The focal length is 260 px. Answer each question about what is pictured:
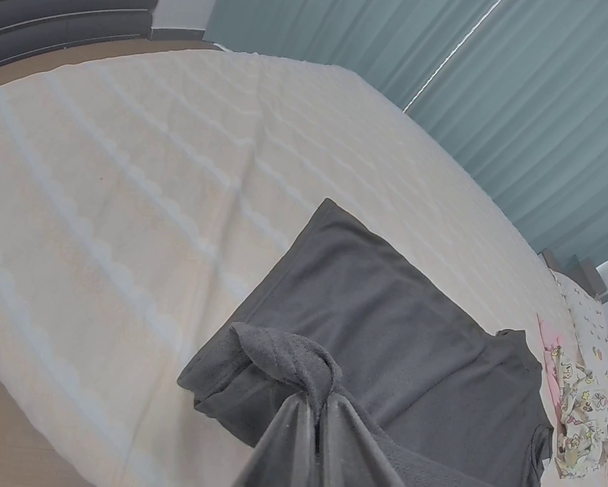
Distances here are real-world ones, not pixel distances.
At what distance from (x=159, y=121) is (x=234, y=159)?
115mm

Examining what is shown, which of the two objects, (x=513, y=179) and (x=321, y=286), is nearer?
(x=321, y=286)

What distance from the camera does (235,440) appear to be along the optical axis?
0.145 meters

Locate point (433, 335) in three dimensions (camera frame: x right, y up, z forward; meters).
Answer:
(0.165, -0.115, 0.291)

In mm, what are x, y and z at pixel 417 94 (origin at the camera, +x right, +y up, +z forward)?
(642, 877, 1312)

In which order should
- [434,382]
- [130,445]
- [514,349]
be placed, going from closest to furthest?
[130,445] < [434,382] < [514,349]

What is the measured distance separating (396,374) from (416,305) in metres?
0.108

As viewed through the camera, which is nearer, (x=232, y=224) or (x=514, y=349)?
(x=232, y=224)

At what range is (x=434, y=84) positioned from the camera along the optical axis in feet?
4.056

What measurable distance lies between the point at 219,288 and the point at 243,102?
0.355m

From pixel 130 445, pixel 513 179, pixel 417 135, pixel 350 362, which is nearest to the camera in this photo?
pixel 130 445

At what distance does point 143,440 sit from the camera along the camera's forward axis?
0.121m

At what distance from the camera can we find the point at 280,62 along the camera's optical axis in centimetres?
68.8

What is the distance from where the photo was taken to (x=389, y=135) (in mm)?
720

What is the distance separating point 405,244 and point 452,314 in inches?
5.12

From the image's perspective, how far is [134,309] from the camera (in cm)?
16.7

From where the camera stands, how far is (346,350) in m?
0.226

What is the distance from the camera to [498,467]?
0.682 ft

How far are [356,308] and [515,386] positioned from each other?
0.354m

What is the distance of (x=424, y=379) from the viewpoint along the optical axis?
24.3 centimetres

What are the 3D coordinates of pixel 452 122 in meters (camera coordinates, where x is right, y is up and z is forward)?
(0.845, 0.717, 1.287)

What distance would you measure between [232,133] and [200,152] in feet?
0.253
